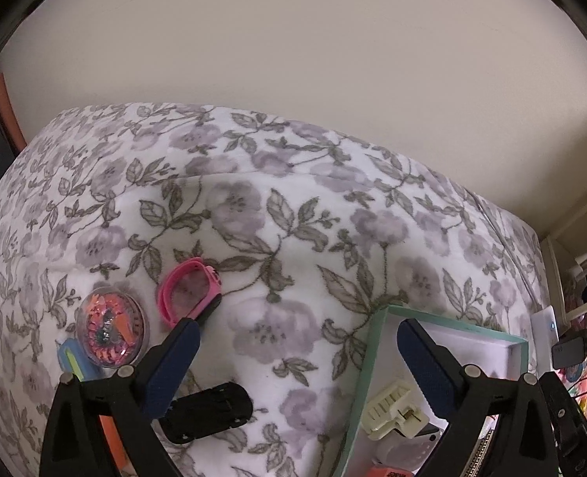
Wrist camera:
**Question:** I want to know how far the cream clip near (392, 412) is from the camera.
**Answer:** 12.2 centimeters

**Question:** Please tell me the depth of the black toy car near (208, 412) as seen from the camera.
**Answer:** 12.8 centimeters

**Question:** In this picture, how far from the camera is the spot at pixel (431, 346)?
**Answer:** 7.8 centimeters

**Question:** Where along the depth axis is the box near (361, 387), counting from the camera?
**Answer:** 15.9 centimeters

**Question:** what is distance of the spot at pixel (200, 73) to the camera
**Answer:** 31.6 centimeters

**Question:** Give me the range from the camera to the pink watch near (188, 295).
**Answer:** 19.5 centimeters

**Question:** how far the box near (361, 387) from the pink watch near (188, 295)
**Answer:** 16.5 centimeters

